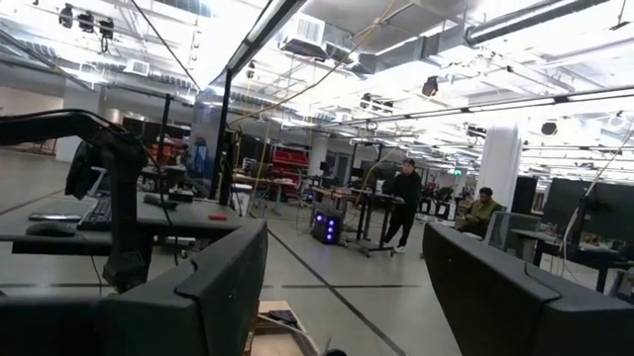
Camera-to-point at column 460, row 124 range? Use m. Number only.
5.51
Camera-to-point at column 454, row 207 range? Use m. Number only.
5.62
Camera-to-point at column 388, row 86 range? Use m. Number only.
5.54
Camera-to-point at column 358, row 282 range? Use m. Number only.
3.83
